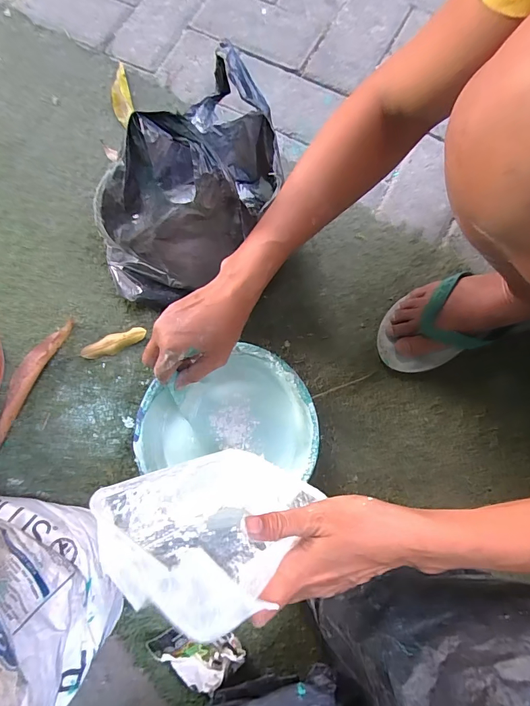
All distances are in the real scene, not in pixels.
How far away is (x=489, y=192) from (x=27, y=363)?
52.7cm

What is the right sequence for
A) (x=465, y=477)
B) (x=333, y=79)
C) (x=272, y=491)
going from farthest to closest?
(x=333, y=79), (x=465, y=477), (x=272, y=491)

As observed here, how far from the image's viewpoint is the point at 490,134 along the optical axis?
16.7 centimetres

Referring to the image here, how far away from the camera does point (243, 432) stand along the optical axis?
0.45 metres

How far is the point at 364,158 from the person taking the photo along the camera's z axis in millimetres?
328

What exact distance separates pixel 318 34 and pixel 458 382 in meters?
0.59

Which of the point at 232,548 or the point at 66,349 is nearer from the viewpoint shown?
the point at 232,548

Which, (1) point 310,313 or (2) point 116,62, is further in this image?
(2) point 116,62

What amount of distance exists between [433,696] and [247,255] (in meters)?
0.36

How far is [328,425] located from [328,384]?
0.05 metres

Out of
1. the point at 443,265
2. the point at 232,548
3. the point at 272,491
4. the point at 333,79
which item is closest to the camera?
the point at 232,548

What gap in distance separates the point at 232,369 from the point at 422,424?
0.25m

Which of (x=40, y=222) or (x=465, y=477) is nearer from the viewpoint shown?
(x=465, y=477)

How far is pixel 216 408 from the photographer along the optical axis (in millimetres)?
460

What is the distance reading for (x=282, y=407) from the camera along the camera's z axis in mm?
458

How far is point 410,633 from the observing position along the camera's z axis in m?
0.29

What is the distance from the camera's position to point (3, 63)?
2.032 feet

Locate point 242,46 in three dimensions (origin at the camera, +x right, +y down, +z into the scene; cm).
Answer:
(-3.6, -49.5, 61.8)

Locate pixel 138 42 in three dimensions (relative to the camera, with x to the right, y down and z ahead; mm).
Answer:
(-208, -510, 629)

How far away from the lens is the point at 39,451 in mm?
486

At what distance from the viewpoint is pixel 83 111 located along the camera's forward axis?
596mm

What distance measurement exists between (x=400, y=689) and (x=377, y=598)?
0.226 ft

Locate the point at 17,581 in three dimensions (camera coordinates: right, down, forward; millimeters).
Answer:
(-200, 184, 308)
